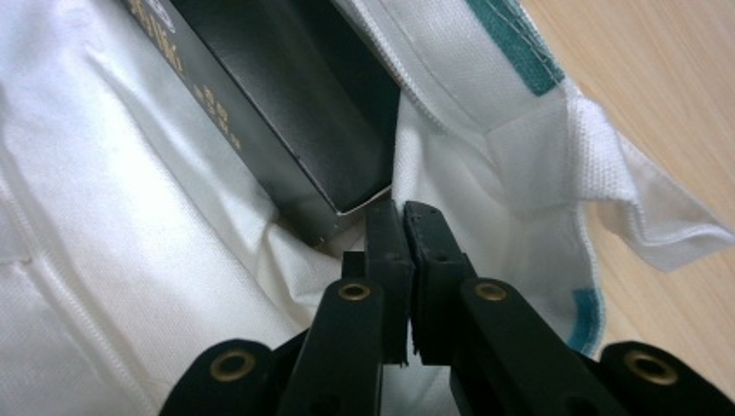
Prompt: How far away from the viewer does the spot at pixel (501, 108) sit?
A. 19.3 cm
B. 11.0 cm
C. 33.6 cm
D. 6.3 cm
Response: B

Prompt: How much distance separates the camera from the spot at pixel (430, 35)?
A. 10.8 cm
B. 29.3 cm
C. 6.5 cm
D. 17.8 cm
Response: A

Prompt: From the camera, how far is the spot at pixel (595, 23)?
A. 6.0 cm
B. 11.6 cm
C. 43.8 cm
D. 22.5 cm
Response: D

